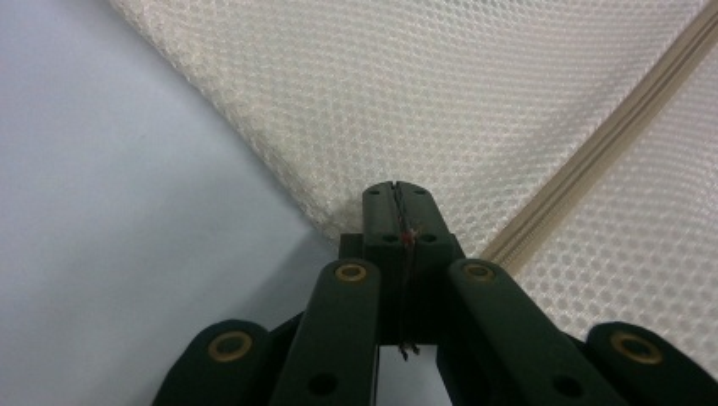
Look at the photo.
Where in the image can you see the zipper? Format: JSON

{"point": [593, 144]}

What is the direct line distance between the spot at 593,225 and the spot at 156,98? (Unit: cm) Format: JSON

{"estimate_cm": 14.5}

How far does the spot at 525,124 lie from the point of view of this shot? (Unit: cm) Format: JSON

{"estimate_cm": 13.2}

